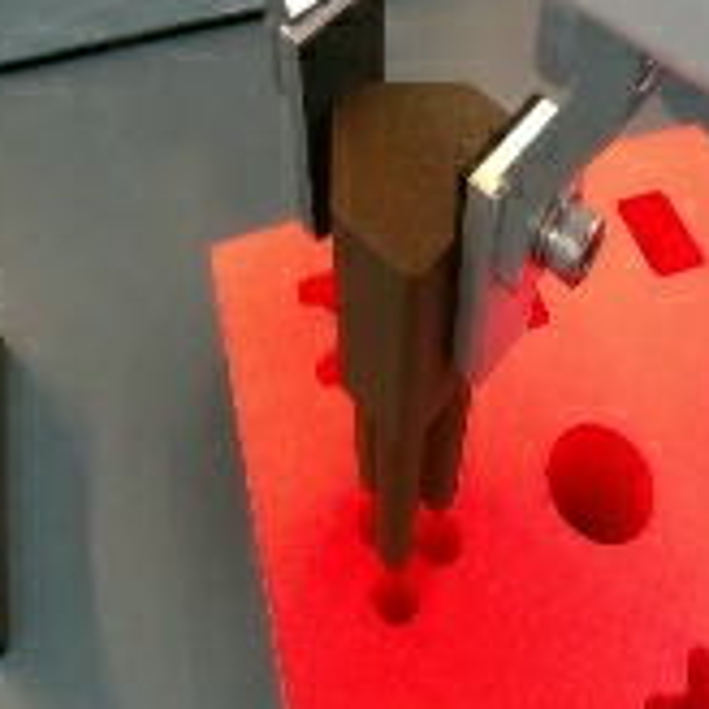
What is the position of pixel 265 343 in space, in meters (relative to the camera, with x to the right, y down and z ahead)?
(-0.033, -0.003, 0.252)

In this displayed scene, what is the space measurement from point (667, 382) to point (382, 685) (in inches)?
5.25

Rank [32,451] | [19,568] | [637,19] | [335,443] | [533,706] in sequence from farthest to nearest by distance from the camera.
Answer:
[32,451], [19,568], [335,443], [533,706], [637,19]

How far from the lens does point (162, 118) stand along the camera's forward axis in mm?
402

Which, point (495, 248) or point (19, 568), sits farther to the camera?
point (19, 568)

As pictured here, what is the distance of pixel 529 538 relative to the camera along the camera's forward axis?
211mm

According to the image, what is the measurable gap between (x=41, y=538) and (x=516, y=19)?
0.37 m

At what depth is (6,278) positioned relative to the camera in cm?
34.1

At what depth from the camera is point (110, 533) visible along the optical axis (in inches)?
10.67

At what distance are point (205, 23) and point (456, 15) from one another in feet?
0.54

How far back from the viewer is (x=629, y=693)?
0.19 meters

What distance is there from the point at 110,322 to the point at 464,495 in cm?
19.2

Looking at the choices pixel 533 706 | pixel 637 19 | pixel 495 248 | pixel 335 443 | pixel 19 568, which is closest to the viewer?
pixel 637 19

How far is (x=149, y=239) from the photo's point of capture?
353mm

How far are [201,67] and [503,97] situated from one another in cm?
18.6

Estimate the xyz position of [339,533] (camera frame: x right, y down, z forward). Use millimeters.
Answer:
(-5, 43, 213)

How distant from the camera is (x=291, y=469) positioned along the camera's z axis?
22.5 centimetres

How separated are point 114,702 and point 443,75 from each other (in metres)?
0.32

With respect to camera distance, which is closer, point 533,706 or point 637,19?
point 637,19

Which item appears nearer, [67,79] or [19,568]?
[19,568]

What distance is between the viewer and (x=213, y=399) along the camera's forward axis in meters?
0.30

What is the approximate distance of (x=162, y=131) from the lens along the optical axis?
1.299 feet

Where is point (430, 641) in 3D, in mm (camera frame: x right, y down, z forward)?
(22, 64, 195)
